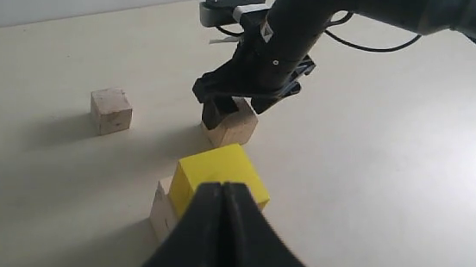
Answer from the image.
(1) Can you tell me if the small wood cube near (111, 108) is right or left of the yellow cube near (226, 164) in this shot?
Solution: left
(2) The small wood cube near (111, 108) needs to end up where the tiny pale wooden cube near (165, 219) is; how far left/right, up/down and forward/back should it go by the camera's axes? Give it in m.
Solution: right 0.075, down 0.108 and back 0.088
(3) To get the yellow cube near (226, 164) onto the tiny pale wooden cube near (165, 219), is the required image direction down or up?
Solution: down
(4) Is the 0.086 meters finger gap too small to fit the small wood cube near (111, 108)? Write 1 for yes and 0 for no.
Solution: 0
